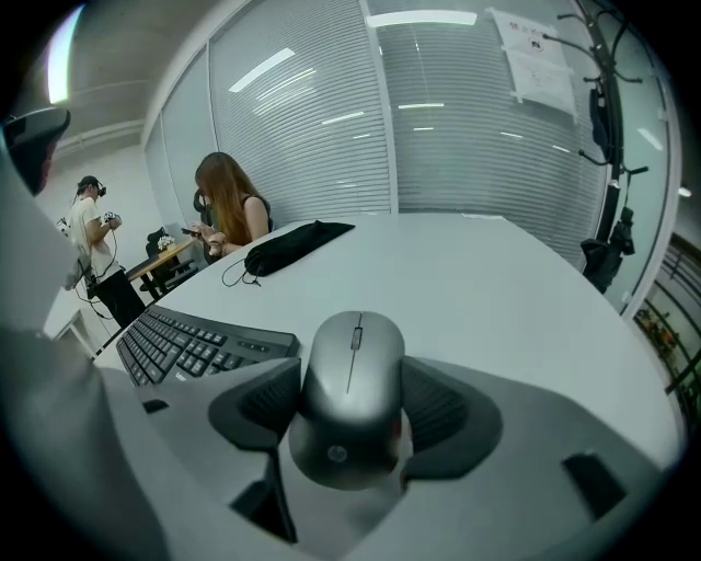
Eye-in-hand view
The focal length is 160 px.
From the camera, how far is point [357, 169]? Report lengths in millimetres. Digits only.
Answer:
629
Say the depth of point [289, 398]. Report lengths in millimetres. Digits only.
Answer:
74
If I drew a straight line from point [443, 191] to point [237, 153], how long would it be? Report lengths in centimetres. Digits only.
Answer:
114.6
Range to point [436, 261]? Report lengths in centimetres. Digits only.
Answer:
27.8
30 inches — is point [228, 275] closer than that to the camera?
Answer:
Yes.
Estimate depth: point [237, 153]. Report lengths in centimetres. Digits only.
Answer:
74.1
